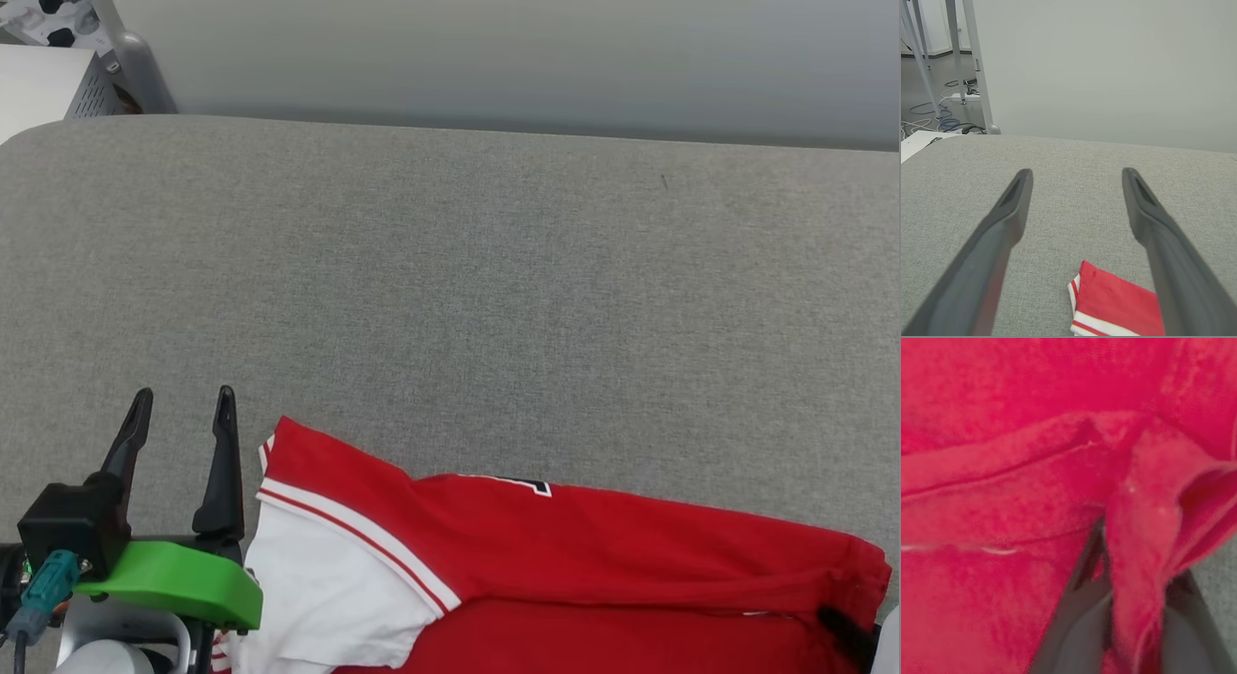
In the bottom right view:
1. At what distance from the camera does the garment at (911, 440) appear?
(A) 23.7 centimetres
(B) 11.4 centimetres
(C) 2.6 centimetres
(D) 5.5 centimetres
B
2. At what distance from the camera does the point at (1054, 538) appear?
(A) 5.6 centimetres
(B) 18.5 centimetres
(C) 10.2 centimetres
C
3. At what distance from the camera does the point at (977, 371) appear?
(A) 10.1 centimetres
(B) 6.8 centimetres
A
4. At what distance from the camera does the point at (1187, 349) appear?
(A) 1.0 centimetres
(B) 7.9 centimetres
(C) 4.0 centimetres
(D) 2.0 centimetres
B
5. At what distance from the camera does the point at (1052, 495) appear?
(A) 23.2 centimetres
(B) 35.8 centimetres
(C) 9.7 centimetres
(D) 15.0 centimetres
C
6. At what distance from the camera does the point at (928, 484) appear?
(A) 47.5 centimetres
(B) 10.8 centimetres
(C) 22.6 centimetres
B
